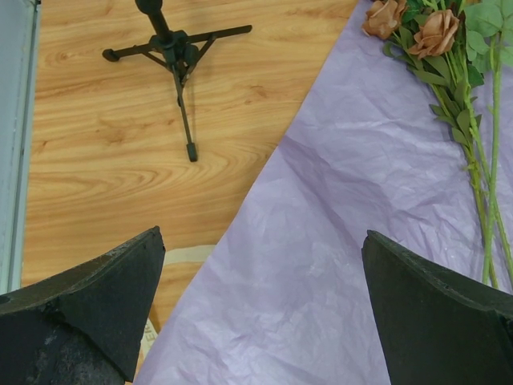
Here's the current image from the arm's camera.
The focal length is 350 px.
Could the gripper sweep through the whole left half of the photo and hit the leafy peach rose branch at (456, 38)? No
To come at the leafy peach rose branch at (456, 38) from its side facing away from the gripper, should you approach it from its right or left, in the camera's view? Right
